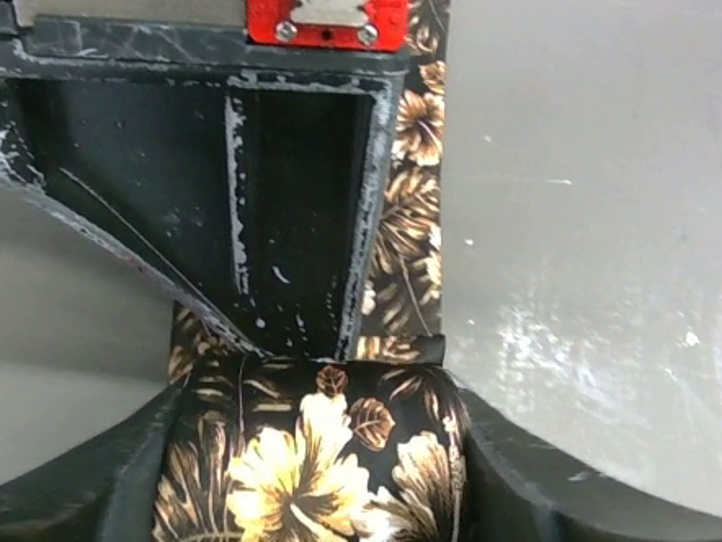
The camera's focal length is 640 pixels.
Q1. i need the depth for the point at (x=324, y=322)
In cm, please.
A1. The point at (x=324, y=322) sits about 13.0 cm away.

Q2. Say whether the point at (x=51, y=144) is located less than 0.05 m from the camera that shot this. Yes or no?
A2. No

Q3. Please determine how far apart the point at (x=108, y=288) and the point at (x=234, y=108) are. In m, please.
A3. Close to 0.079 m.

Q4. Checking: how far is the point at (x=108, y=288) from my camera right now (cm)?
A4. It's about 15.9 cm away.

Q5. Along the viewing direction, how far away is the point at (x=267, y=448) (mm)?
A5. The depth is 104 mm.

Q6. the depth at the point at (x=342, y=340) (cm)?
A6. It's roughly 13.2 cm from the lens.

